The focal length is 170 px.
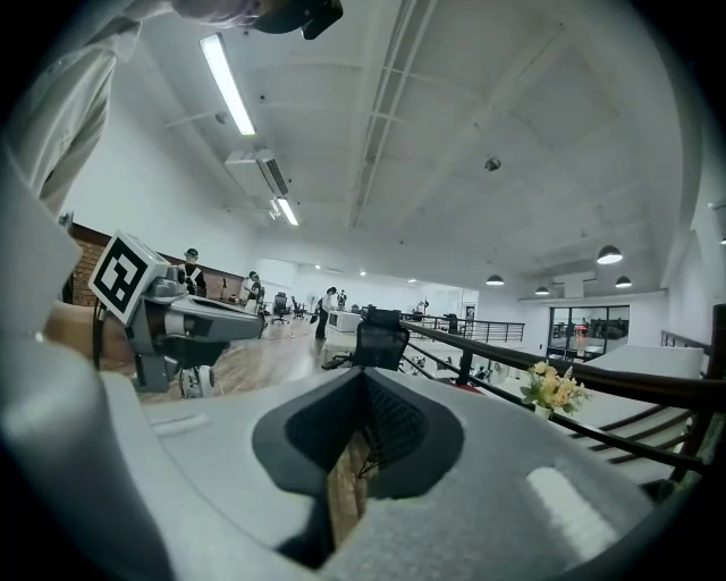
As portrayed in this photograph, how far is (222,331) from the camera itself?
0.143 m

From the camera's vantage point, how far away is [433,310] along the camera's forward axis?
5.038 m

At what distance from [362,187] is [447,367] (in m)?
3.145

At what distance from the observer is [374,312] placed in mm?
1599

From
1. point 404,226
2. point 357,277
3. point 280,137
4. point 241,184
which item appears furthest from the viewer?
point 357,277

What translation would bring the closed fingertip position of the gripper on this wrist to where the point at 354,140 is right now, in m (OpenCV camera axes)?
(-0.131, -1.958, 1.756)

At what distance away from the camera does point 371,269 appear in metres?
4.516

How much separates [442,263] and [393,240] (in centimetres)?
160.6

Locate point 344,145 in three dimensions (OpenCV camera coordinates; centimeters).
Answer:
(-30.2, -202.8, 209.2)

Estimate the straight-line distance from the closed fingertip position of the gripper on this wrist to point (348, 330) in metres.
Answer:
2.097

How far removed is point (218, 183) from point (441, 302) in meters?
6.378

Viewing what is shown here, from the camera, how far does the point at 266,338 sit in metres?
3.493

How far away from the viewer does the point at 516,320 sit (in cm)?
475.9

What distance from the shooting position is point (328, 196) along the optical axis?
337.8 cm

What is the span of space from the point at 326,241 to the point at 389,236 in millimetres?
1737

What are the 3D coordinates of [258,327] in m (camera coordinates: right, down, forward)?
(-0.125, 0.051, 0.178)

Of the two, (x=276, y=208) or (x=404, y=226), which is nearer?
(x=276, y=208)

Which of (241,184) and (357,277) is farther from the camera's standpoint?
(357,277)

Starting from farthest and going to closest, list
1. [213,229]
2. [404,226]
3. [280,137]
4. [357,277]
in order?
[357,277], [404,226], [213,229], [280,137]

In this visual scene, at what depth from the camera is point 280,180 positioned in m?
2.205

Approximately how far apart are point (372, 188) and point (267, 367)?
360.8 centimetres

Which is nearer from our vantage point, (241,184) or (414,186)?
(241,184)

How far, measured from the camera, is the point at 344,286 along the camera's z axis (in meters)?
4.850

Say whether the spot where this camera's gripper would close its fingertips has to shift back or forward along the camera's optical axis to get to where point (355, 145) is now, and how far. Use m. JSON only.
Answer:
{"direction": "forward", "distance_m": 1.854}

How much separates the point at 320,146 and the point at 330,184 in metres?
0.881

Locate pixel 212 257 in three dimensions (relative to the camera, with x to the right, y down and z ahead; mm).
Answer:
(-3138, -562, 2816)

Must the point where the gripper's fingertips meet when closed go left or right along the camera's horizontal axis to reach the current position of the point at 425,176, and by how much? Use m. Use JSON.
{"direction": "right", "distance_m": 1.067}
